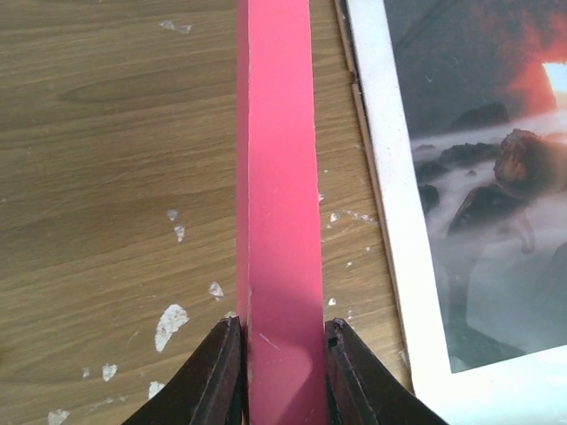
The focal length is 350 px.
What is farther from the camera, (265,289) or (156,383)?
(156,383)

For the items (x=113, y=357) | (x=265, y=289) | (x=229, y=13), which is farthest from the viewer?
(x=229, y=13)

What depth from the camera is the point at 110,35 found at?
200 mm

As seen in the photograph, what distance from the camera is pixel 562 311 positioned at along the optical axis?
0.224 meters

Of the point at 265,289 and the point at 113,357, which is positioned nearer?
the point at 265,289

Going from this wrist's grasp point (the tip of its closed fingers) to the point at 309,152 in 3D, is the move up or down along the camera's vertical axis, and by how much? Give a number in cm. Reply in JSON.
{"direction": "up", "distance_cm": 5.0}

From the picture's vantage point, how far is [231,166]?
0.671 feet

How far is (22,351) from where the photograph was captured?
182mm

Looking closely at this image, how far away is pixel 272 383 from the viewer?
0.249 feet

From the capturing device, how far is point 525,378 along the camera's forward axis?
0.711ft

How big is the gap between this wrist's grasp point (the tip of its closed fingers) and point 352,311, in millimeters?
122

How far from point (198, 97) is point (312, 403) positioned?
0.179 m

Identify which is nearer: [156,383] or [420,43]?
[156,383]

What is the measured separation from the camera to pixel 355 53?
218 millimetres

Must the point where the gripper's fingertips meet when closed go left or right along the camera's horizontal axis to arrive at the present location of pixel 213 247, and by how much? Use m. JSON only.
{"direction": "left", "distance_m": 0.040}

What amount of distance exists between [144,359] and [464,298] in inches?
7.58

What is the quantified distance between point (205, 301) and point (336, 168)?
0.362ft

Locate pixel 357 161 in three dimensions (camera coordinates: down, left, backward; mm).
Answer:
(-34, -47, -216)

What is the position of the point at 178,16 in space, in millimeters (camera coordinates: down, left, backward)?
(-120, 62, -207)

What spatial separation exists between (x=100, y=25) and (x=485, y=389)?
0.319m

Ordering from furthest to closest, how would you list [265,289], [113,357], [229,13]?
[229,13] → [113,357] → [265,289]

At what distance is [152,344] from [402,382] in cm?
14.9

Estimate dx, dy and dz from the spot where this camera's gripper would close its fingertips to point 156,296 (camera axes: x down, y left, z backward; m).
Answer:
(0.010, 0.071, -0.098)

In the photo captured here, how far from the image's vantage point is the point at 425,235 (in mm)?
214

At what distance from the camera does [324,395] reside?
5.8cm

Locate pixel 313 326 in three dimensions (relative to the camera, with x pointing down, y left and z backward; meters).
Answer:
(0.025, -0.007, -0.080)

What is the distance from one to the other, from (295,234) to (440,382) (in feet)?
0.603
